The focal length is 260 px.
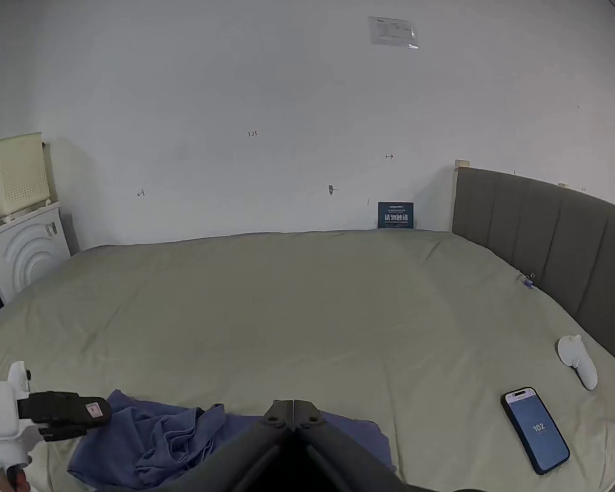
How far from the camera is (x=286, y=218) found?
4.082 ft

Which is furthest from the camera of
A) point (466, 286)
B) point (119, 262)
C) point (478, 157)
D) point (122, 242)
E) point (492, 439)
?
point (122, 242)

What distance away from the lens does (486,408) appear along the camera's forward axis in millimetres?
276

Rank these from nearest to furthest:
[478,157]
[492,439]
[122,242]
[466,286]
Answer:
[492,439]
[466,286]
[478,157]
[122,242]

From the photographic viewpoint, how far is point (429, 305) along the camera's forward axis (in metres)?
0.542

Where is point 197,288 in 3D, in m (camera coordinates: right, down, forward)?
(-0.306, 0.113, 0.675)

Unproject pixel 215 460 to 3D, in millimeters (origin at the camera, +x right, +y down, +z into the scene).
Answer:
(-27, 61, 54)

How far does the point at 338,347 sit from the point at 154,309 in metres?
0.460

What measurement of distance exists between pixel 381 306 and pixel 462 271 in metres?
0.317

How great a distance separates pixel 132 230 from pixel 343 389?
4.668 ft

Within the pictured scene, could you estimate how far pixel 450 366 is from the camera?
0.367m

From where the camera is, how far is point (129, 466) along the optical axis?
0.595ft

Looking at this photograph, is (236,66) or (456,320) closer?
(456,320)

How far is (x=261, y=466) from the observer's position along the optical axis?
56 millimetres

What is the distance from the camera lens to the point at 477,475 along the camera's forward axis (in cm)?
18.5

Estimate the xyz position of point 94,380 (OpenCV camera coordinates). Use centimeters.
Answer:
(-39.9, 23.3, 33.1)

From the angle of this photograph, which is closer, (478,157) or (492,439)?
(492,439)

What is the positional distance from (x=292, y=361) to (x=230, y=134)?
1.064m

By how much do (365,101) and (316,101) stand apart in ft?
0.708

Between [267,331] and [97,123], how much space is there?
5.000ft

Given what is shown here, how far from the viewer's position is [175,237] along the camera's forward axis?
4.185 feet

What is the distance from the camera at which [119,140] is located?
3.647 feet

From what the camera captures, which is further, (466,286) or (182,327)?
(466,286)
